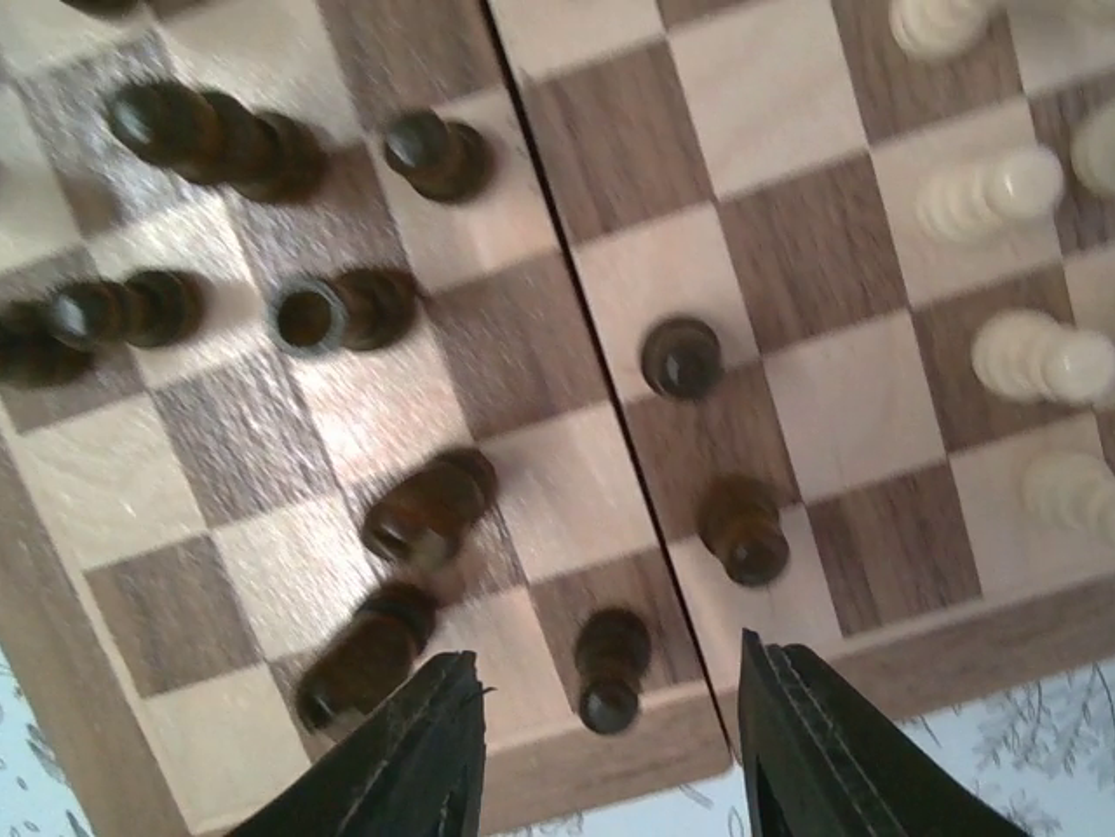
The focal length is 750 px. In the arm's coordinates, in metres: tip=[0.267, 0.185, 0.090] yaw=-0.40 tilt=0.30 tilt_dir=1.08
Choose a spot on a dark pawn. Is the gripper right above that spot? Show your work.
Dark pawn: pixel (612, 649)
Spot straight below the gripper: (623, 551)
Gap right in the image ≈ -0.003 m
Gap up in the image ≈ -0.016 m
Image right, in the arm's axes = (cos(yaw), sin(yaw)) = (cos(-0.40), sin(-0.40)) = (0.921, -0.389)
Image up, in the arm's axes = (-sin(yaw), cos(yaw)) = (0.389, 0.921)
Move = gap right * image right + gap up * image up = -0.003 * (0.921, -0.389) + (-0.016) * (0.389, 0.921) = (-0.009, -0.014) m
Target = tip + move = (0.267, 0.185) + (-0.009, -0.014) = (0.258, 0.171) m
Distance to move = sqrt((-0.009)^2 + (-0.014)^2) = 0.017 m
Lined up (within 0.02 m)? 0.017 < 0.02, so yes
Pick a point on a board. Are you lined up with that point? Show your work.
Board: pixel (150, 496)
Spot straight below the gripper: (623, 551)
Gap right in the image ≈ -0.097 m
Gap up in the image ≈ 0.012 m
Image right, in the arm's axes = (cos(yaw), sin(yaw)) = (cos(-0.40), sin(-0.40)) = (0.921, -0.389)
Image up, in the arm's axes = (-sin(yaw), cos(yaw)) = (0.389, 0.921)
Move = gap right * image right + gap up * image up = -0.097 * (0.921, -0.389) + 0.012 * (0.389, 0.921) = (-0.085, 0.049) m
Target = tip + move = (0.267, 0.185) + (-0.085, 0.049) = (0.182, 0.234) m
Distance to move = sqrt((-0.085)^2 + 0.049^2) = 0.098 m
Lined up (within 0.02 m)? 0.098 >= 0.02, so no
